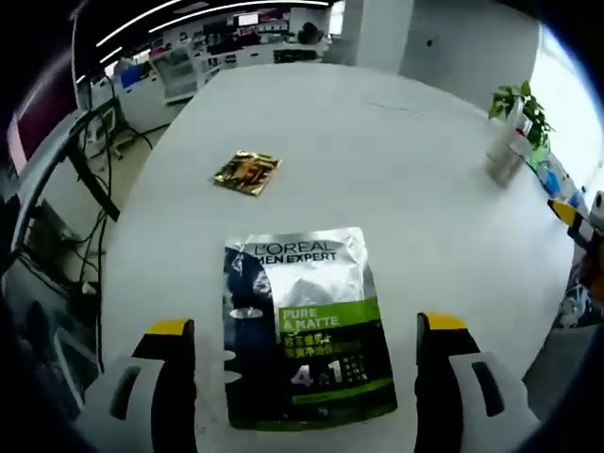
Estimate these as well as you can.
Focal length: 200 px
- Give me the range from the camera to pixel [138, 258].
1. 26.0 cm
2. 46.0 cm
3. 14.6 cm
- 3
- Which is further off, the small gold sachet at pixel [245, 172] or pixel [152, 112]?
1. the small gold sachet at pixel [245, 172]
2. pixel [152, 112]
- 2
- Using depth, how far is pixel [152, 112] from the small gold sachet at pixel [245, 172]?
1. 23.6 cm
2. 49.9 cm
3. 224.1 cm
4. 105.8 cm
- 3
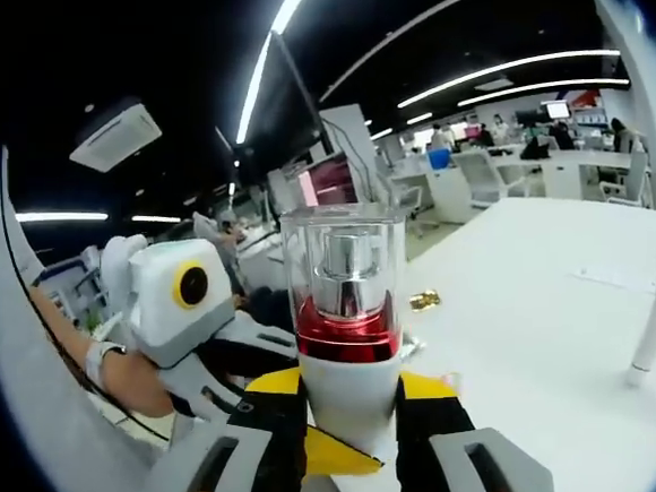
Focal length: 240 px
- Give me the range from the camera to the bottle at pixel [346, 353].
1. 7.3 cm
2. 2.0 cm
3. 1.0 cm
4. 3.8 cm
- 1
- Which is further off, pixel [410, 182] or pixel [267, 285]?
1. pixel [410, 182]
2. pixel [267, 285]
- 1
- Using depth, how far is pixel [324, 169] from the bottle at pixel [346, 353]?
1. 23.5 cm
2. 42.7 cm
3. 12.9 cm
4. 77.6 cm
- 4
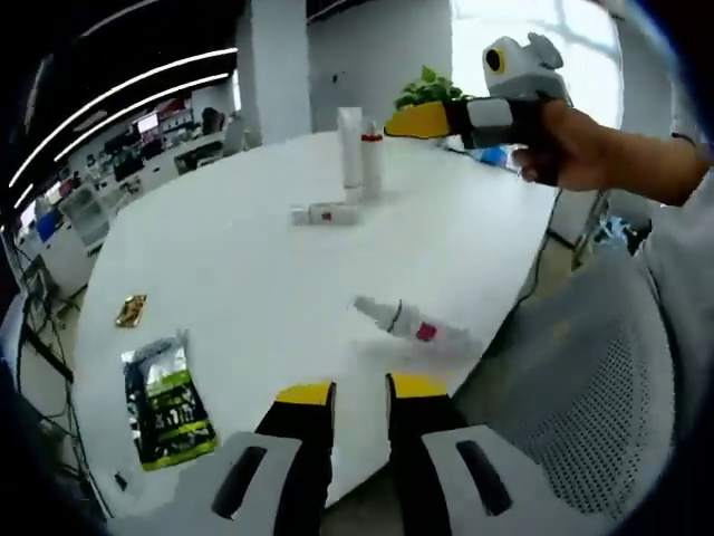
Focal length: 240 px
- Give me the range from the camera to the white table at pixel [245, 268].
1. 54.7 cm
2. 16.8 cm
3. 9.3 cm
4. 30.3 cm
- 4
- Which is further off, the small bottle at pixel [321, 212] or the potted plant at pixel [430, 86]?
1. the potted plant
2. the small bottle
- 1
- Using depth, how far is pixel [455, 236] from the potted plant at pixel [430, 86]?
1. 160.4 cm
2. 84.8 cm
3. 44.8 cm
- 2
